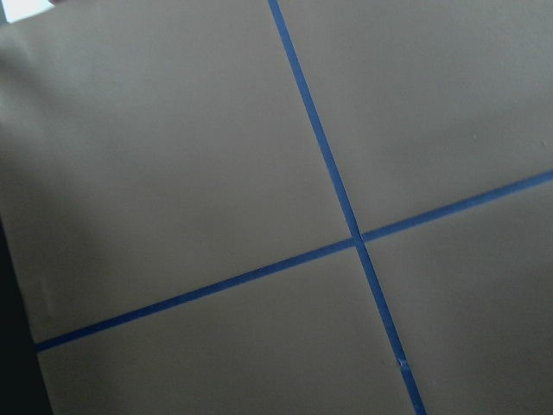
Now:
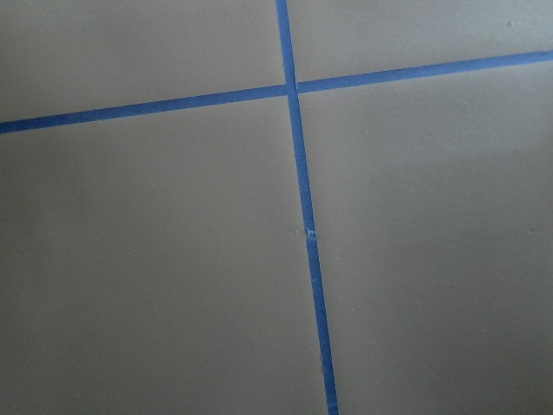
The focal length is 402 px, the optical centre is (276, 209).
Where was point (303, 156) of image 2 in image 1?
[381, 295]
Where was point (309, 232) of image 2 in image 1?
[402, 362]
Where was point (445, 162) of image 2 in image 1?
[514, 277]
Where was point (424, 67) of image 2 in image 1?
[472, 198]
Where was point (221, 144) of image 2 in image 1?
[308, 298]
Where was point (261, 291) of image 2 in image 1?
out of view
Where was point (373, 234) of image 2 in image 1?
[462, 356]
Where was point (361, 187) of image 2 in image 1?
[440, 314]
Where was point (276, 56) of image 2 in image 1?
[339, 216]
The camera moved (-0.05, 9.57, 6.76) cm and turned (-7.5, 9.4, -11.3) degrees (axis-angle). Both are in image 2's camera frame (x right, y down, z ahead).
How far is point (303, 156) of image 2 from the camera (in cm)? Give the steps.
Same point in image 1: (381, 295)
Lens distortion: small
With the camera's turn undone = (381, 295) rotated by (7.5, -9.4, 11.3) degrees = (299, 252)
Disparity in y = 252 − 156 = 96 px
Pixels from centre = 252 − 209 = 43 px
Depth = (focal length × move down − pixels from centre × move ahead) / disparity = (402 × 9.57 − 43 × 6.76) / 96 = (3847.14 − 290.68) / 96 = 3556.46 / 96 = 37.0 cm
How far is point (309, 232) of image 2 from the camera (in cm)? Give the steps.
Same point in image 1: (402, 362)
Lens distortion: small
With the camera's turn undone = (402, 362) rotated by (7.5, -9.4, 11.3) degrees = (304, 315)
Disparity in y = 315 − 232 = 83 px
Pixels from centre = 315 − 209 = 106 px
Depth = (focal length × move down − pixels from centre × move ahead) / disparity = (402 × 9.57 − 106 × 6.76) / 83 = (3847.14 − 716.56) / 83 = 3130.58 / 83 = 37.7 cm
